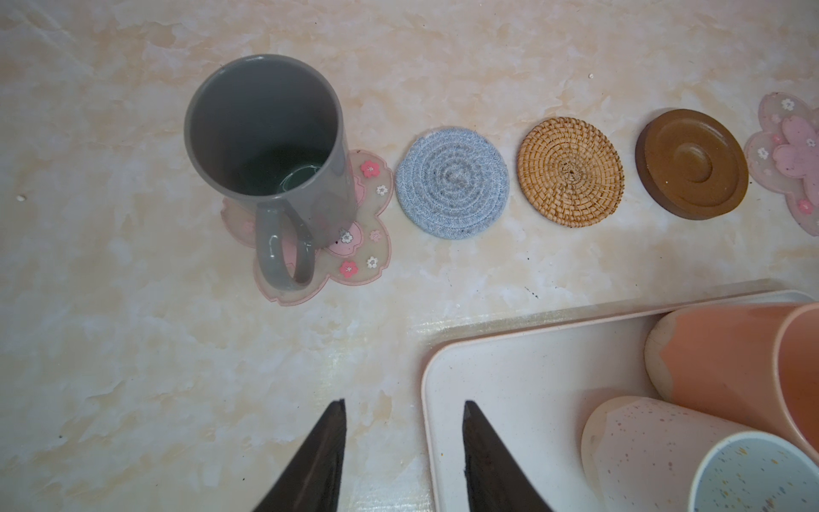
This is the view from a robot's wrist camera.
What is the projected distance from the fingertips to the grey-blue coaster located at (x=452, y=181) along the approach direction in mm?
207 mm
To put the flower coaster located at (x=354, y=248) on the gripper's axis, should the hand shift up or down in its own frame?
down
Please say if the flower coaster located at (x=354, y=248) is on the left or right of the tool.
left
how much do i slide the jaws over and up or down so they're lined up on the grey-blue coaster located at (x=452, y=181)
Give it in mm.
45 mm right, 21 mm up
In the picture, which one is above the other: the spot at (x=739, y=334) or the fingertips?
the spot at (x=739, y=334)
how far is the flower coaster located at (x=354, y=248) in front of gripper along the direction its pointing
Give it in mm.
168 mm
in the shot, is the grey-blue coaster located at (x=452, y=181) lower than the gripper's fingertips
no
